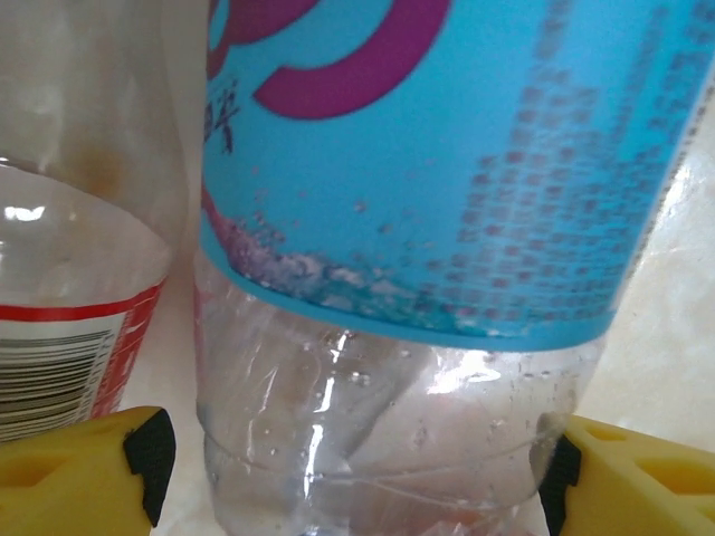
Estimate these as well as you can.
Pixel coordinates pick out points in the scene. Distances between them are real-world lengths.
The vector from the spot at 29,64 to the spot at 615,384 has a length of 18.0 centimeters.
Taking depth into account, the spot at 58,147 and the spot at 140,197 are 2.3 centimeters apart.
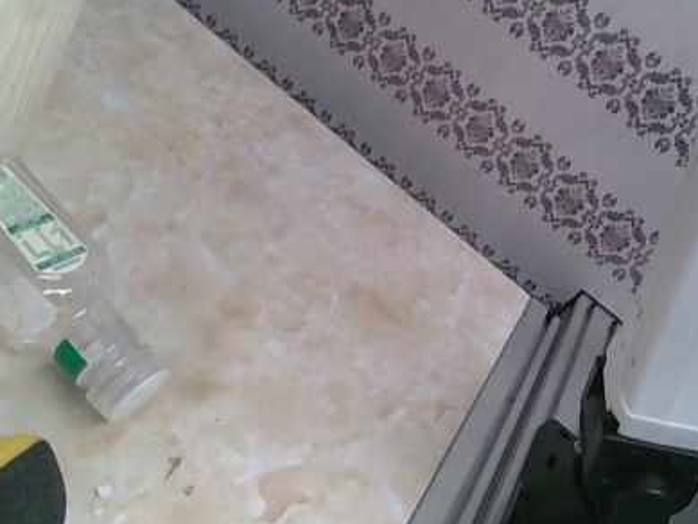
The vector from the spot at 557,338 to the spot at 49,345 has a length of 45.3 centimeters.
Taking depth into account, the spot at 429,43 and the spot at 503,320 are 29.1 centimeters apart.
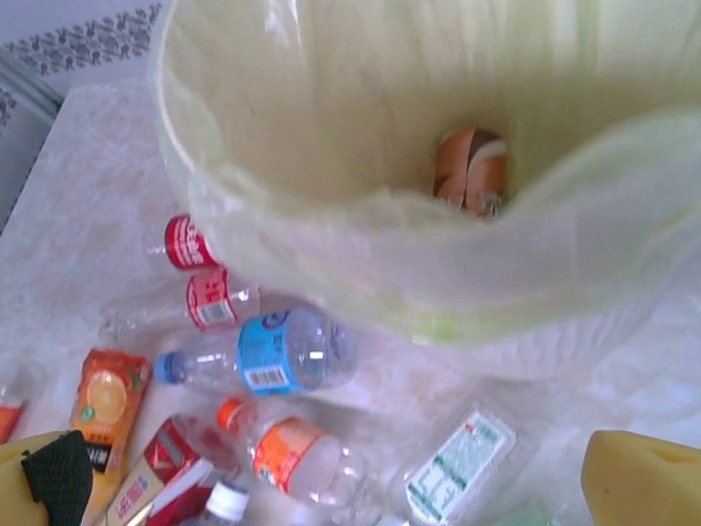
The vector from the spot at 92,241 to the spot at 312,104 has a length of 45.3 centimeters.
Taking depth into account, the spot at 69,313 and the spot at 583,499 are 58.2 centimeters apart.
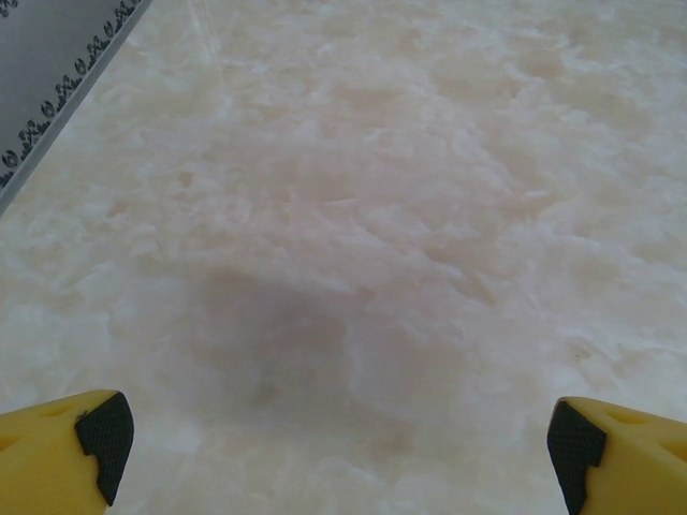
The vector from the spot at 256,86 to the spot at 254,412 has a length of 24.6 centimeters.
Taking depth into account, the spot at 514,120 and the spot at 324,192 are 15.5 centimeters apart.
